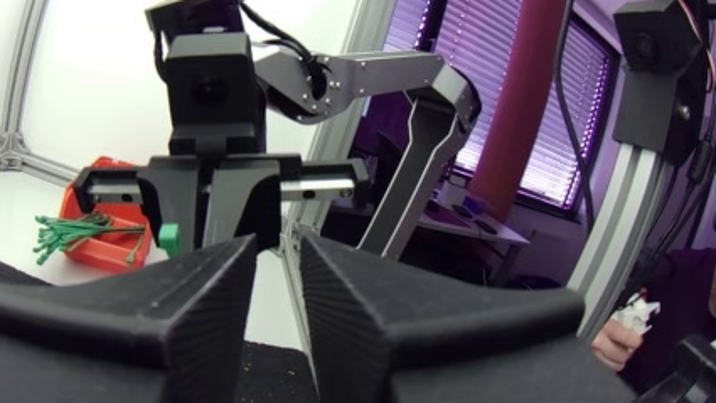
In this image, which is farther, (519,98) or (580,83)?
(580,83)

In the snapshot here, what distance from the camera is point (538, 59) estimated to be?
2.05m

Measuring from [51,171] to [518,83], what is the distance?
232.1 cm

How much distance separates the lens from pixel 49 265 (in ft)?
1.41

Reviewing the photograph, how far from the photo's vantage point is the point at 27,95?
0.59 m

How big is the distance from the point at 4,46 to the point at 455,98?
2.796 feet

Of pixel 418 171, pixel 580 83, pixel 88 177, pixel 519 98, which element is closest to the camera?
pixel 88 177

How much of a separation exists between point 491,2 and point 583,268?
2819 mm

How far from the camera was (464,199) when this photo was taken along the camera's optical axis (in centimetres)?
204.0

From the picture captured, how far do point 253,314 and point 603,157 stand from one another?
3.33 metres

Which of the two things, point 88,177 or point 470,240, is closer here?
point 88,177

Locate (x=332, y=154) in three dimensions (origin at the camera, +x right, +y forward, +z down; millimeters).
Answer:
(-54, 824, -102)

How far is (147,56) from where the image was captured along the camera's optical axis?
660 mm

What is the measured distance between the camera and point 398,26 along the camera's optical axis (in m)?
2.35

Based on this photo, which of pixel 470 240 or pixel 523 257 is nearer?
pixel 470 240

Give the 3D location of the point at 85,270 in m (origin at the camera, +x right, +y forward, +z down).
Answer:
(-0.405, 0.471, 0.124)

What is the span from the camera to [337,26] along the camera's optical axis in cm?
76.3

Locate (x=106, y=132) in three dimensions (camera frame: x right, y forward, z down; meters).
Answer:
(-0.538, 0.686, -0.137)

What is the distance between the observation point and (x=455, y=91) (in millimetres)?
423

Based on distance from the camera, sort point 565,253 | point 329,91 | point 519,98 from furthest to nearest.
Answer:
point 565,253
point 519,98
point 329,91

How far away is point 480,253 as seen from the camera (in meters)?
1.98

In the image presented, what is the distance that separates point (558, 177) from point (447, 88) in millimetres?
3201

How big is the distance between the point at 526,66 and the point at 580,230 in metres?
1.96
